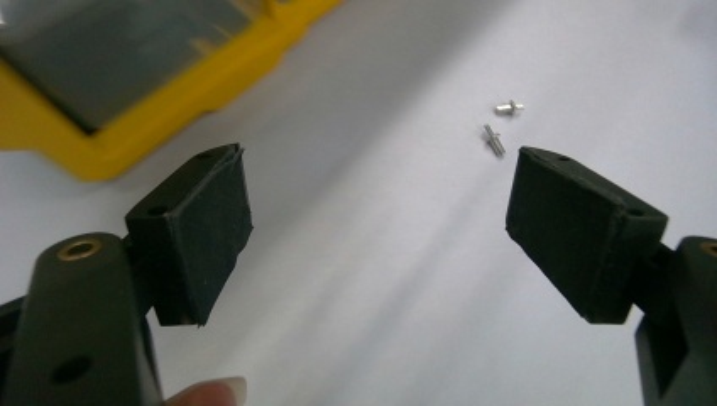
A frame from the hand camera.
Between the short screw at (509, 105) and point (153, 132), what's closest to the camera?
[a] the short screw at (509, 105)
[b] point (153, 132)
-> b
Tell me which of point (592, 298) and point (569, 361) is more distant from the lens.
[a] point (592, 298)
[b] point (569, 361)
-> b
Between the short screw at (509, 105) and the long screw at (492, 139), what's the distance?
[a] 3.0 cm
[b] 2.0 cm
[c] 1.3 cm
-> a
